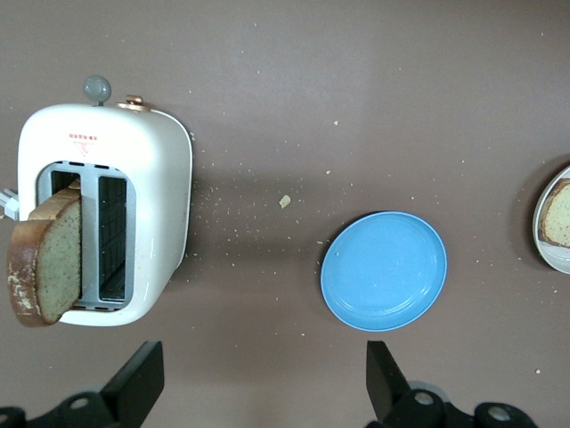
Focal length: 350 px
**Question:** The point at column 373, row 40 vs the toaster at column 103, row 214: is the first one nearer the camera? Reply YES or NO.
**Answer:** NO

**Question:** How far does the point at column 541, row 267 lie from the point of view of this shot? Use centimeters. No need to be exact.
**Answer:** around 58 cm

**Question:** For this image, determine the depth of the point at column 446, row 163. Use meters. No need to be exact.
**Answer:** around 0.51 m

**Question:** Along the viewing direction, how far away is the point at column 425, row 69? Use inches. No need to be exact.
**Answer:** around 19 in

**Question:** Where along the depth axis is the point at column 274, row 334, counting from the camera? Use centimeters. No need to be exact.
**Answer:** around 56 cm

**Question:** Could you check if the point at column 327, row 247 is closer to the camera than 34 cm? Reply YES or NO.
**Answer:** NO

